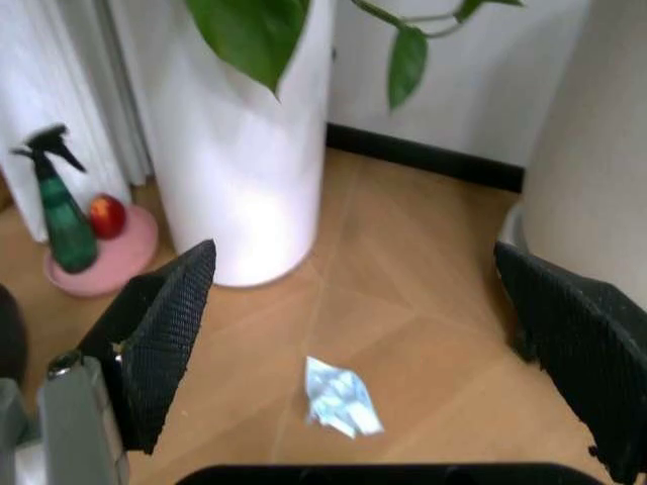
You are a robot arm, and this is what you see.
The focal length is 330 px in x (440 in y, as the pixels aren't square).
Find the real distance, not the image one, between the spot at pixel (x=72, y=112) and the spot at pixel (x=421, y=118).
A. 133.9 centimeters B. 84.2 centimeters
B. 84.2 centimeters
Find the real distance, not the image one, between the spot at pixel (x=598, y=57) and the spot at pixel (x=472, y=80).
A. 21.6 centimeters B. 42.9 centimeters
B. 42.9 centimeters
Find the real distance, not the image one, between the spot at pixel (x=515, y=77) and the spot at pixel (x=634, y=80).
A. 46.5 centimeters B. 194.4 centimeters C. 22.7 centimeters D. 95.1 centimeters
A. 46.5 centimeters
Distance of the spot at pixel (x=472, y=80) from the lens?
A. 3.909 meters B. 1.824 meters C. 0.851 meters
C. 0.851 meters
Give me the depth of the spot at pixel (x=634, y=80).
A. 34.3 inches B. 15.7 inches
B. 15.7 inches
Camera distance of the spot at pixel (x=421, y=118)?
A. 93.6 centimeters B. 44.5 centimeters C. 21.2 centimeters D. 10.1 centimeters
A. 93.6 centimeters
